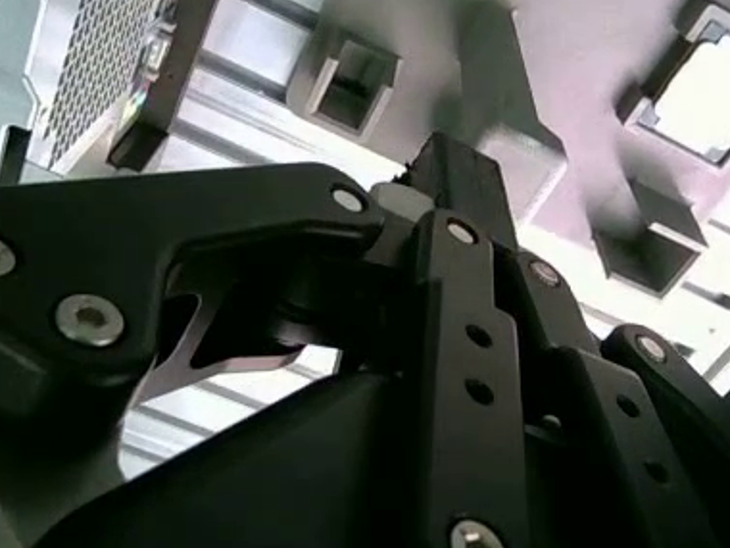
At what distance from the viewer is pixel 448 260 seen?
11.1cm

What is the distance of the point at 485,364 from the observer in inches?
3.61

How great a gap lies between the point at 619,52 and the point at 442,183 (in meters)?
0.23

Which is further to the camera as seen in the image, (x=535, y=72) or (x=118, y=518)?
(x=535, y=72)

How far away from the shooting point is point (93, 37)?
22.9 cm

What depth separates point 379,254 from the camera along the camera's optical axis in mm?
117

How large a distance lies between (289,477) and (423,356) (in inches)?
0.88

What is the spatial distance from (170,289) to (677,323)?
38.6cm

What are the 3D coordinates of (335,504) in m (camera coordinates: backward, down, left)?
(-0.074, 0.022, 0.003)

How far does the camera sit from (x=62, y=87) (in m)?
0.22

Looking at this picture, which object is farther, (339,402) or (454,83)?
(454,83)

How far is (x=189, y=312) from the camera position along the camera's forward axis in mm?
102

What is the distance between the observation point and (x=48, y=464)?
0.07 m

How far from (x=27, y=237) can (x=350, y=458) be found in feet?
0.14

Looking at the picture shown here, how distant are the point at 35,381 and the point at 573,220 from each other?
344 mm

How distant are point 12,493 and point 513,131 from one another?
171 millimetres

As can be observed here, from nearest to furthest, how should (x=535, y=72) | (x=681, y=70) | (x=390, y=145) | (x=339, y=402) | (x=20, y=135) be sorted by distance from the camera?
(x=339, y=402), (x=20, y=135), (x=681, y=70), (x=535, y=72), (x=390, y=145)

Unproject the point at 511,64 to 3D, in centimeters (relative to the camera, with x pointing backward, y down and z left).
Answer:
(-26.6, -7.5, -5.2)

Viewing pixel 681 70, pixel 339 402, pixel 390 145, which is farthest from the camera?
pixel 390 145

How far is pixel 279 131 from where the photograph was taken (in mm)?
375

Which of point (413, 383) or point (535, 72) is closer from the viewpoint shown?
point (413, 383)

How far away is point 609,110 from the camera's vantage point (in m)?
0.35

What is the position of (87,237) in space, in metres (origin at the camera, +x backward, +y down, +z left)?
(-0.087, -0.004, 0.031)
